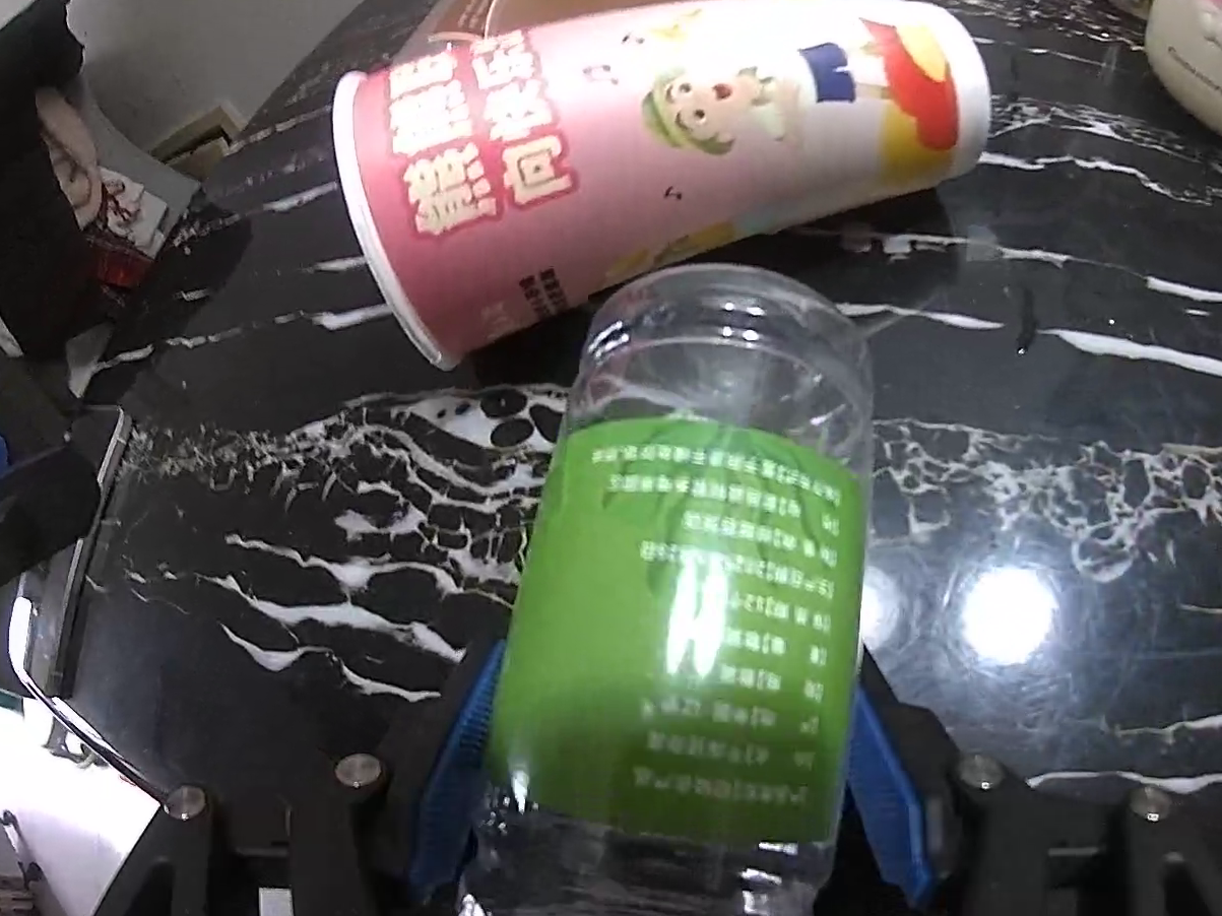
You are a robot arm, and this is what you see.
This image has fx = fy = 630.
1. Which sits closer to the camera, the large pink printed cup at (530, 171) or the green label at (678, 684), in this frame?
The green label
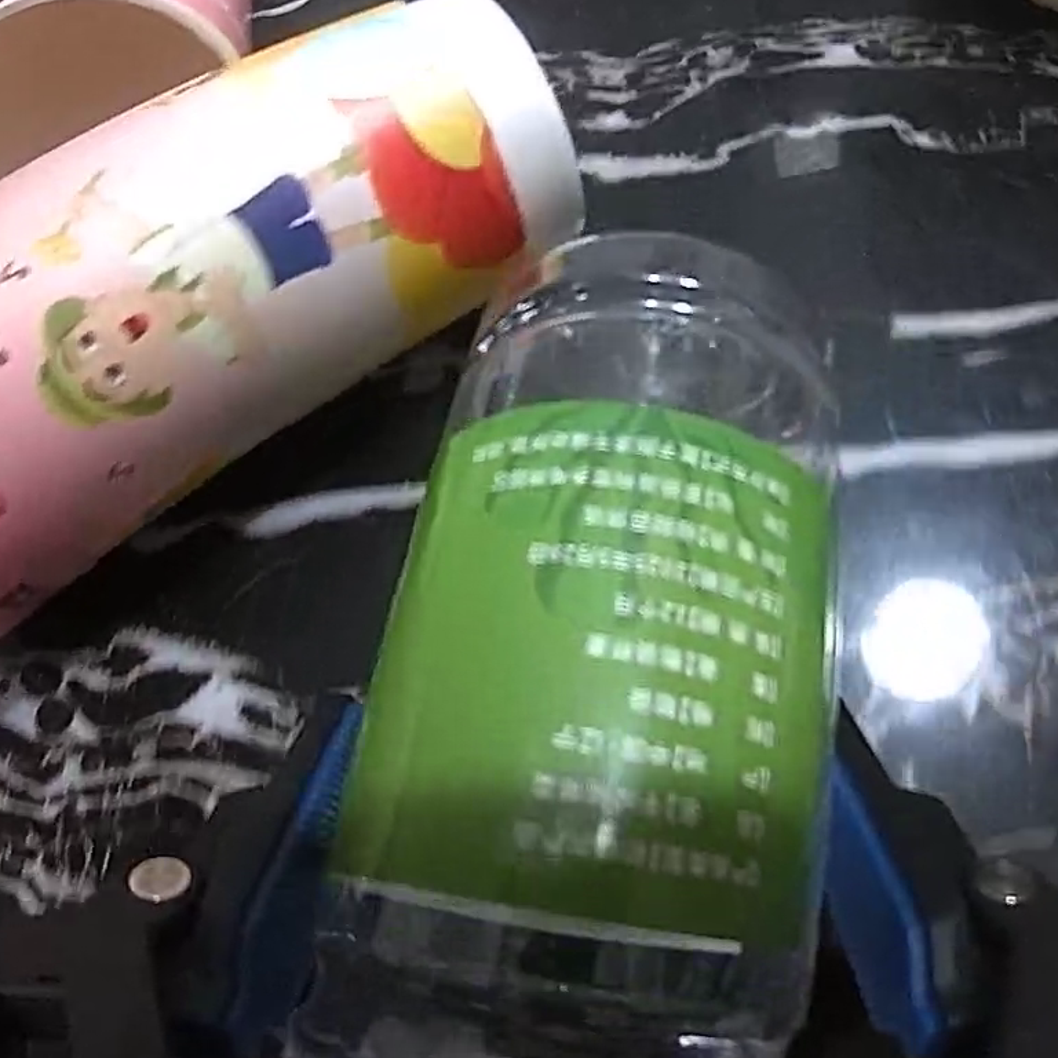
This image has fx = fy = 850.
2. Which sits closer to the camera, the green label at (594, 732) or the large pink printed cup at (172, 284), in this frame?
The green label
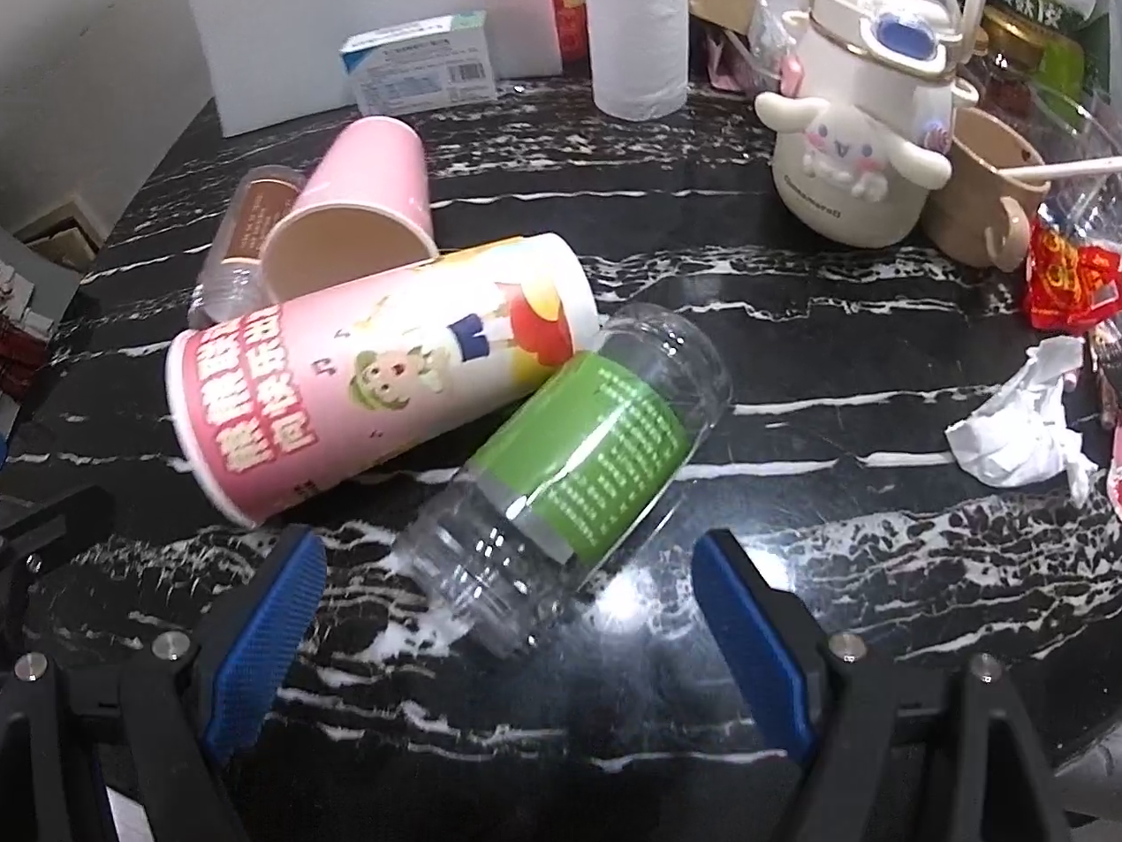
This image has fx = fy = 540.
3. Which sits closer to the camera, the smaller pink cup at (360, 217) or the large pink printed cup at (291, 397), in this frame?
The large pink printed cup
